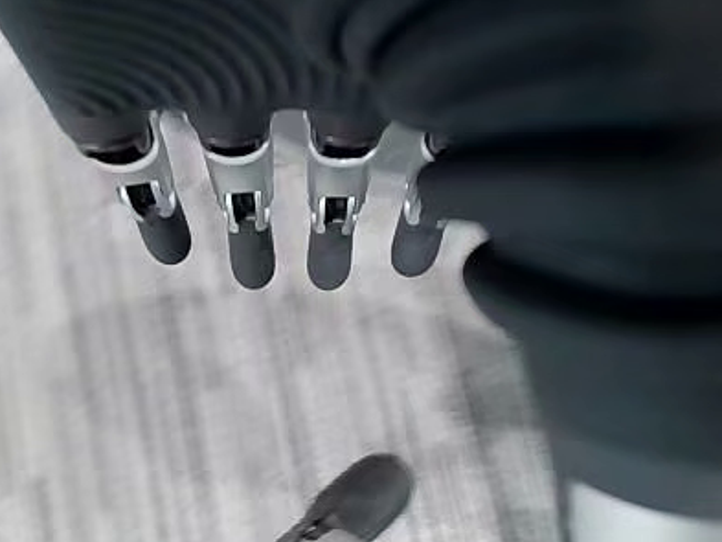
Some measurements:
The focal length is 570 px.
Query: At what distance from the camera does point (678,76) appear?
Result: 5.2 centimetres.
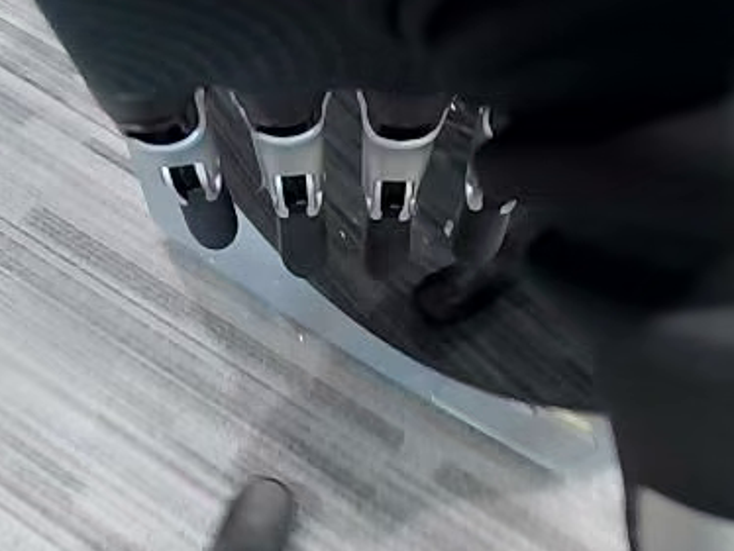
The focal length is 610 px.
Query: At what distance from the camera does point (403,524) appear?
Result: 56.1 centimetres.
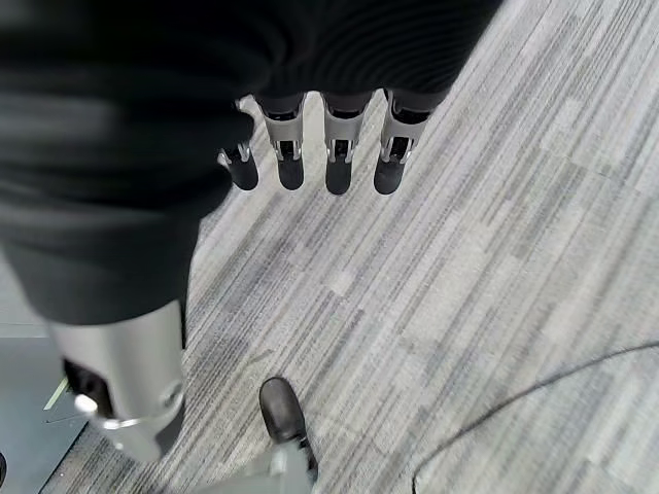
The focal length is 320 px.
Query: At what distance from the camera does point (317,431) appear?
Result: 57.9 centimetres.
